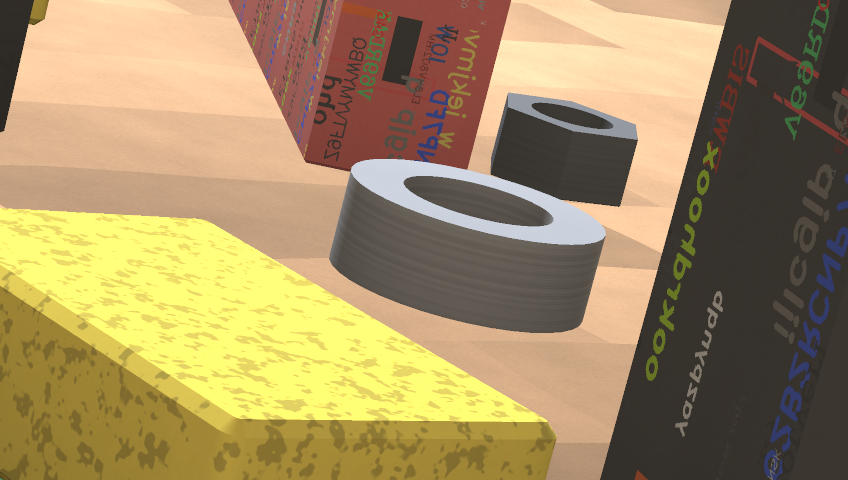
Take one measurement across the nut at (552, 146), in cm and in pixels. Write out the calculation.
Real size ≈ 3.3 cm
Endpoints: (498, 132), (630, 167)
Size in the image = √((630 - 498)² + (167 - 132)²) = 137 px
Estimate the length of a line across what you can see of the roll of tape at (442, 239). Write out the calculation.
Real size ≈ 5.3 cm
Endpoints: (340, 214), (593, 278)
Size in the image = √((593 - 340)² + (278 - 214)²) = 261 px
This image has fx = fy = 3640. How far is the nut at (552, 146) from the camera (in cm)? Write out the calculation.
Distance = focal length × real size / size in the image = 3640 × 3.3 / 137 = 87.7 cm
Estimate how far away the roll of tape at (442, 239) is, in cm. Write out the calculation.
Distance = focal length × real size / size in the image = 3640 × 5.3 / 261 = 73.9 cm
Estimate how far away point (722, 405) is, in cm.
56.7
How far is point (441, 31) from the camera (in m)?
0.828
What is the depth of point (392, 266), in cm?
73.0
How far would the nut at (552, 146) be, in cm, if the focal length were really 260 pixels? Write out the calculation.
Distance = focal length × real size / size in the image = 260 × 3.3 / 137 = 6.3 cm
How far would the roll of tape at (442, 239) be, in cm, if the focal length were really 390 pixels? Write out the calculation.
Distance = focal length × real size / size in the image = 390 × 5.3 / 261 = 7.9 cm
